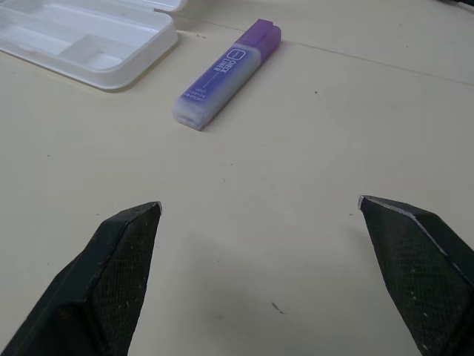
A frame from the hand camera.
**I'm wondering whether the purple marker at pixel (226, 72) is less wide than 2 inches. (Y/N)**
Y

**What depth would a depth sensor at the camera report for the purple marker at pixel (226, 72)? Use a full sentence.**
The purple marker at pixel (226, 72) has a depth from the camera of 8.1 inches.

